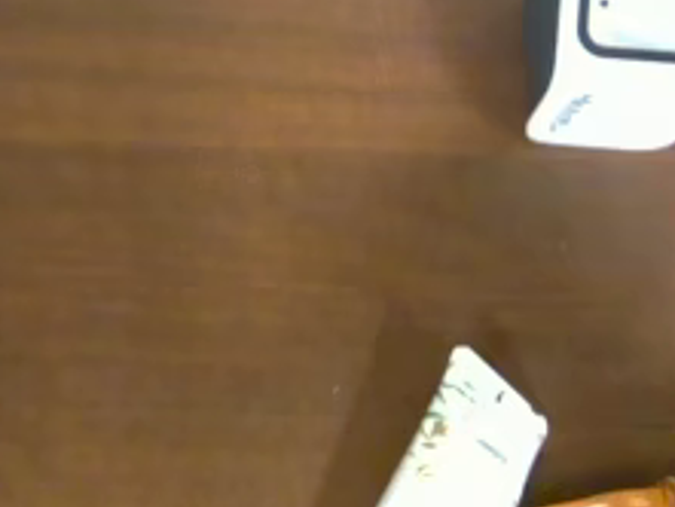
the surface at (526,435) observed depth ... 54.6 centimeters
depth at the surface at (664,389) ... 60.2 centimeters
the surface at (364,245) distance from lens ... 58.9 centimeters
3D distance between the surface at (487,322) and the surface at (322,435) ... 11.5 centimeters
depth to the surface at (487,322) ... 59.1 centimeters
Distance (the surface at (364,245), the surface at (526,435)) ... 13.3 centimeters
measured depth of the surface at (404,227) ... 59.8 centimeters
